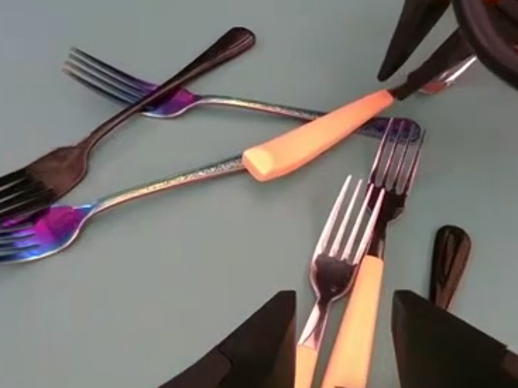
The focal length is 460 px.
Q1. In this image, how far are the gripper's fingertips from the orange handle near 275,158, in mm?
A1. 141 millimeters

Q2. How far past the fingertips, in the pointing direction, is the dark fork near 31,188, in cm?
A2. 11 centimeters

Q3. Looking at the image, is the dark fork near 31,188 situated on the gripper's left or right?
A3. left

